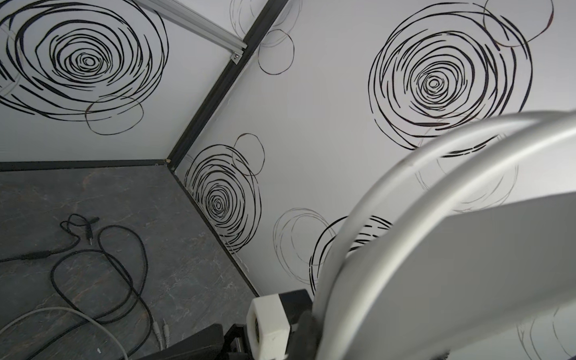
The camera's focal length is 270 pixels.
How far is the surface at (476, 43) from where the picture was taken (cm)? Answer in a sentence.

In this image, the depth of the surface at (476, 43) is roughly 50.7 cm.

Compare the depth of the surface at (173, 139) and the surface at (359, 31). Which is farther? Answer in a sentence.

Comparing the surface at (359, 31) and the surface at (173, 139), the more distant object is the surface at (173, 139).

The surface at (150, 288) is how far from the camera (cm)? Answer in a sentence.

The image puts the surface at (150, 288) at a depth of 61.2 cm.

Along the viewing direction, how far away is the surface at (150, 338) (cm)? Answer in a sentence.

The surface at (150, 338) sits 55.0 cm from the camera.

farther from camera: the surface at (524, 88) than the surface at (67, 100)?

no

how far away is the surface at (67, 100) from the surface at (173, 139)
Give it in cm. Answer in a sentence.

The distance from the surface at (173, 139) to the surface at (67, 100) is 29.4 cm.

